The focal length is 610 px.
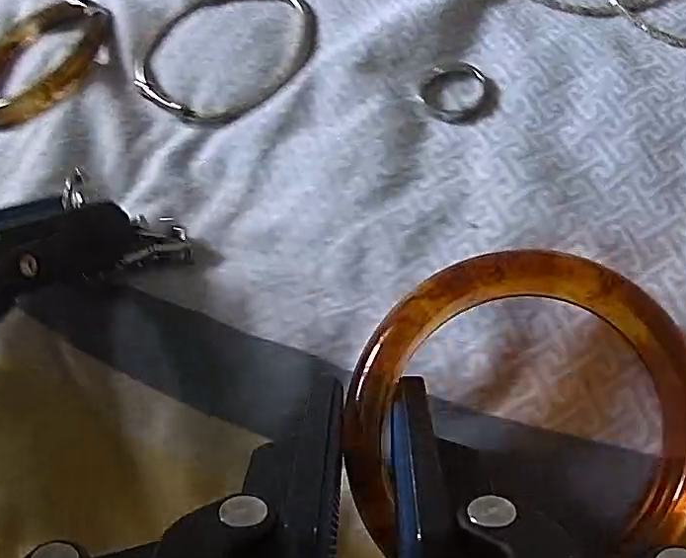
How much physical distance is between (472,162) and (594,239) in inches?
1.58

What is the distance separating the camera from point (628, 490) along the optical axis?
11.3cm

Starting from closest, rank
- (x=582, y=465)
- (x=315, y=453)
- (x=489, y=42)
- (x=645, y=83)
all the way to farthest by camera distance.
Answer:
(x=315, y=453) → (x=582, y=465) → (x=645, y=83) → (x=489, y=42)

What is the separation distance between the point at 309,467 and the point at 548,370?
0.063m

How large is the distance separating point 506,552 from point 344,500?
0.196 feet

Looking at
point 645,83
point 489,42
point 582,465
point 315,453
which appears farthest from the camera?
point 489,42

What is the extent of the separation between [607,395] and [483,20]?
12.6cm

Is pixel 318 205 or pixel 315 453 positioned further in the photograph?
pixel 318 205

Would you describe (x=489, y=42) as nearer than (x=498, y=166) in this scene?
No

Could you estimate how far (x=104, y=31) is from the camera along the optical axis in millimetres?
232

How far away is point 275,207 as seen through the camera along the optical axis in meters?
0.172

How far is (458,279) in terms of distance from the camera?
0.125 m

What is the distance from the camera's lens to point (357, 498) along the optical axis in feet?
0.376

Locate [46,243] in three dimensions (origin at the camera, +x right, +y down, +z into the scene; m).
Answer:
(-0.075, -0.008, 0.142)

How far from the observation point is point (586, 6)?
174 mm

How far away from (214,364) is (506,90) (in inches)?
4.42

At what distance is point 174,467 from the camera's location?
0.145 meters

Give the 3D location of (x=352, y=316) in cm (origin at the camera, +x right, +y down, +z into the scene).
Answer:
(0.2, 0.9, 15.0)

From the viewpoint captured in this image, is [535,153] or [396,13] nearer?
[535,153]

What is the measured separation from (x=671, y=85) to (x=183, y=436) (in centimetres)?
16.4

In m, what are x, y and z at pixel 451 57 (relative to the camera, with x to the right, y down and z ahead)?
(0.034, -0.068, 0.178)

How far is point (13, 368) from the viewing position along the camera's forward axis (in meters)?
0.164

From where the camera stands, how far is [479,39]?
17.9cm
